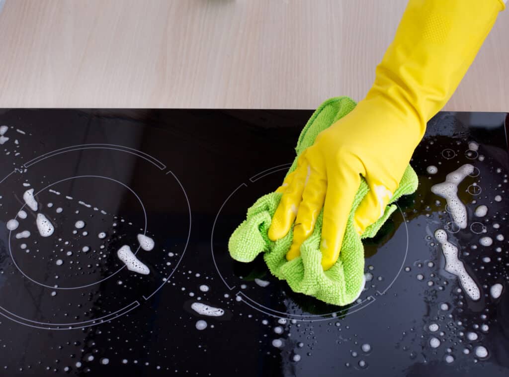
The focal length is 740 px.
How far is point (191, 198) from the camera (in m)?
0.861
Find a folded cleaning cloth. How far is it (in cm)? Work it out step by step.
Position in the image: (310, 254)
Opposite edges: (296, 291), (350, 100)
Apparent size = √((350 - 296)² + (291 - 100)²) = 198 px
Physical size ≈ 21.0 cm
Distance from the camera = focal length · physical size / apparent size = 740 · 21.0 / 198 = 78.5 cm
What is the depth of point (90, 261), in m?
0.830
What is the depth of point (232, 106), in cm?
93.6
